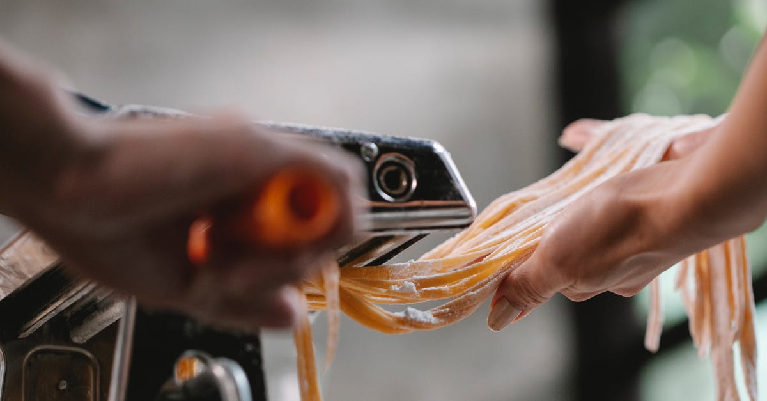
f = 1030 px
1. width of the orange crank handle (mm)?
26
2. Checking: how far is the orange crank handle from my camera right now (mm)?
384
